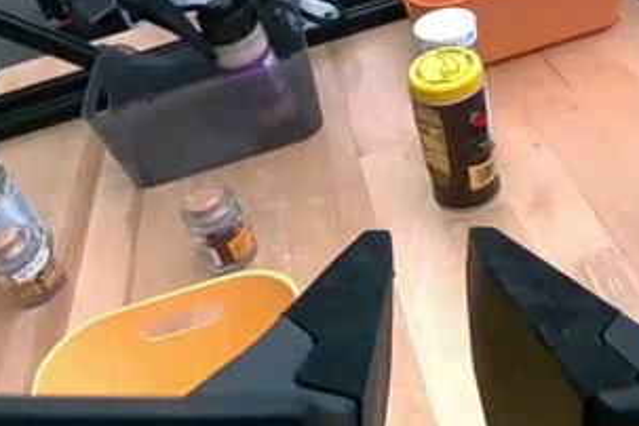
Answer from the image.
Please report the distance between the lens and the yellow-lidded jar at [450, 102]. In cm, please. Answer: approximately 42.9 cm
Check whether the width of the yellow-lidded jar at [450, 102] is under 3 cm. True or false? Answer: false
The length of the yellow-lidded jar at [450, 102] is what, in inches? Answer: approximately 4.4 in
